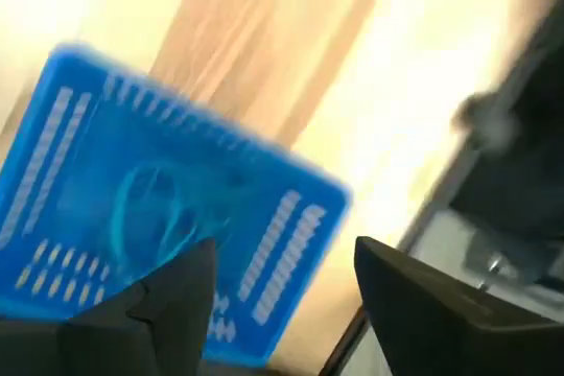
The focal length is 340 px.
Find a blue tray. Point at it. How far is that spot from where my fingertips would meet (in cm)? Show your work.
Where the fingertips would meet: at (290, 250), depth ≈ 11.0 cm
Blue tray: at (133, 198), depth ≈ 20.1 cm
Ahead = object depth - fingertip depth = 20.1 - 11.0 = 9.1 cm
Right of the fingertips ≈ -8.5 cm
Down from the fingertips ≈ -1.4 cm
Total distance = √(ahead² + right² + down²) = √(9.1² + (-8.5)² + (-1.4)²) = 12.5 cm
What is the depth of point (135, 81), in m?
0.139
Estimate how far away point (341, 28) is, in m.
0.221
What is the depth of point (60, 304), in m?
0.156
